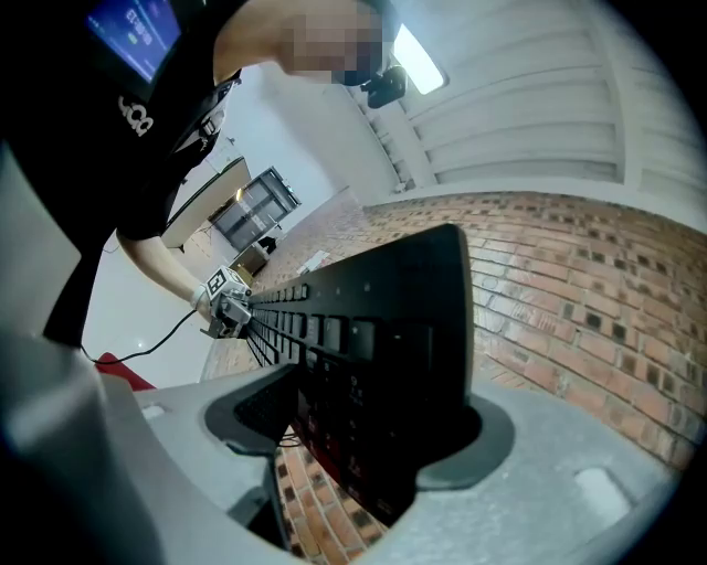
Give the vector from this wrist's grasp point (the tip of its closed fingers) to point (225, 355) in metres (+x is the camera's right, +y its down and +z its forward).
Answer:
(-1.093, 0.564, 1.034)

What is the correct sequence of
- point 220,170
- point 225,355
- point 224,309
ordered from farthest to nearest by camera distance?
point 220,170 > point 225,355 > point 224,309

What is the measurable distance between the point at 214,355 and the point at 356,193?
232.6cm

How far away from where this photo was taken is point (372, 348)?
0.081 m

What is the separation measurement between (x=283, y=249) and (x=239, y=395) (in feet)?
8.407

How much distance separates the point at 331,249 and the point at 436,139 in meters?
1.319

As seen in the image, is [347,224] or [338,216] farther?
[338,216]

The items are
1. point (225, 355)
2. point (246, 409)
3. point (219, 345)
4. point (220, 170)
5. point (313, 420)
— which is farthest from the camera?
point (220, 170)

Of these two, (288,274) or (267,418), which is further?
(288,274)

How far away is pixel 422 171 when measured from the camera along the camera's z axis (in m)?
1.430

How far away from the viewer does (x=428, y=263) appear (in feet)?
0.218

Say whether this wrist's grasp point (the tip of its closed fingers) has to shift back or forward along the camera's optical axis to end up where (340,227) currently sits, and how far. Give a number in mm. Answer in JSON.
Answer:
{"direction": "forward", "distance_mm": 1387}

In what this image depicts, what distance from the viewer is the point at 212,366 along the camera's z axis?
1175 mm

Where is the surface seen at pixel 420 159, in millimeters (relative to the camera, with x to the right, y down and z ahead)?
(630, -1206, 1336)

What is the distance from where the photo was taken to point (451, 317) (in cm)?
6.0

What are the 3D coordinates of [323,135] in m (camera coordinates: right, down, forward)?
(-0.349, -1.611, 1.435)

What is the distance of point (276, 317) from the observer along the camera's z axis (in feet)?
0.498

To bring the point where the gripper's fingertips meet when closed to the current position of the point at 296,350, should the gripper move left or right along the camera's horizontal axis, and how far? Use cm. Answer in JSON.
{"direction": "left", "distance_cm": 3.9}

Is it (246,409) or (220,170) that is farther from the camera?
(220,170)

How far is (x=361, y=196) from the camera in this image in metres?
1.797

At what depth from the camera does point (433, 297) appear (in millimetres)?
65

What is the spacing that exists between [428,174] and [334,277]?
1863 millimetres

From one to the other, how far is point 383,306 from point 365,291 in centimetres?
1.4

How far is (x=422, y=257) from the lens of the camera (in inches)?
2.70

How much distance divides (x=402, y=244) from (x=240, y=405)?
4.42 inches

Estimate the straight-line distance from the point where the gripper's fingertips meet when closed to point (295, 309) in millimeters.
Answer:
57

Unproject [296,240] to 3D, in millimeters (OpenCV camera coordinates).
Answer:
(-837, -621, 2258)
